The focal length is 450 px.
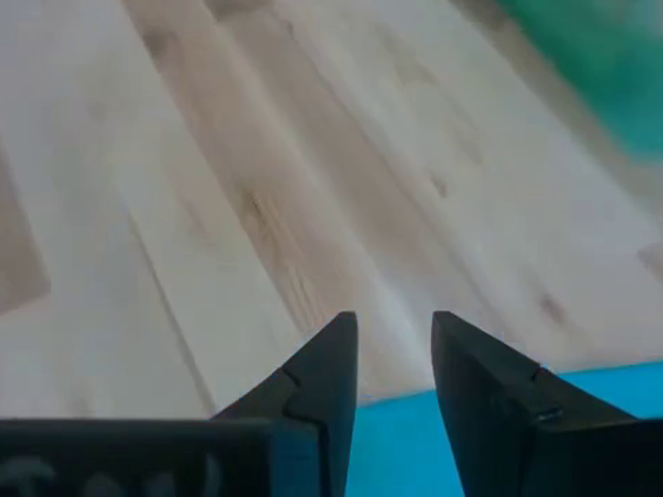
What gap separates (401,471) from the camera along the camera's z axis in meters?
0.170

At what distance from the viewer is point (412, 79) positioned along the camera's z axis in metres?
0.249

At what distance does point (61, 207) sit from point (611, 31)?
28.9 centimetres

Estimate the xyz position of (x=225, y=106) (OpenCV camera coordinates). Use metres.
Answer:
(-0.056, -0.076, 0.243)

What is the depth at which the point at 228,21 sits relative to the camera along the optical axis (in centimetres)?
26.8

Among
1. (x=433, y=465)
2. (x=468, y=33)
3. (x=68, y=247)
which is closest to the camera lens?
(x=433, y=465)

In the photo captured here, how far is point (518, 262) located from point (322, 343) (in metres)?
0.149

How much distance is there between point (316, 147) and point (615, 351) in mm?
168

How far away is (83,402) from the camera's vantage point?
0.185m

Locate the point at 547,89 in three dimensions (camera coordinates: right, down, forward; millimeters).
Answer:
(121, -89, 245)

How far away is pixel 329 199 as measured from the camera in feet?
0.721

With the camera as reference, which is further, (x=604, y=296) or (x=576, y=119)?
(x=576, y=119)

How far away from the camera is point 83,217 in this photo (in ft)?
0.716

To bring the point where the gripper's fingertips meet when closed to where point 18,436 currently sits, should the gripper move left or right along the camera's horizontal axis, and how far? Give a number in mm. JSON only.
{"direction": "left", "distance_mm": 40}

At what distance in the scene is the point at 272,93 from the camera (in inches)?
9.70

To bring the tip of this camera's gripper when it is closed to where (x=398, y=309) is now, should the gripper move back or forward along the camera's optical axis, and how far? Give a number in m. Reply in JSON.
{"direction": "forward", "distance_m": 0.089}

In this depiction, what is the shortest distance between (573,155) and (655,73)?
0.061 m

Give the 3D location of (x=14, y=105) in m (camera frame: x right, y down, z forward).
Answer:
(-0.169, -0.076, 0.246)

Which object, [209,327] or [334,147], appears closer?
[209,327]

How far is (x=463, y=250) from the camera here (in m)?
0.208

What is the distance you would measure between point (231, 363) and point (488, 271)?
12.1 centimetres

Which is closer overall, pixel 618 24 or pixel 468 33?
pixel 618 24

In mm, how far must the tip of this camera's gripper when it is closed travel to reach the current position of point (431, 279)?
99

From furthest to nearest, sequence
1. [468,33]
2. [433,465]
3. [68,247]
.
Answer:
[468,33] → [68,247] → [433,465]

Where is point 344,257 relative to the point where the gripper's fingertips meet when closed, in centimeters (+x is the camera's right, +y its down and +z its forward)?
(-0.9, -1.5, 9.9)

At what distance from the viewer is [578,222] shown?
21.2 cm

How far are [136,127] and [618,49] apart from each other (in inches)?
10.06
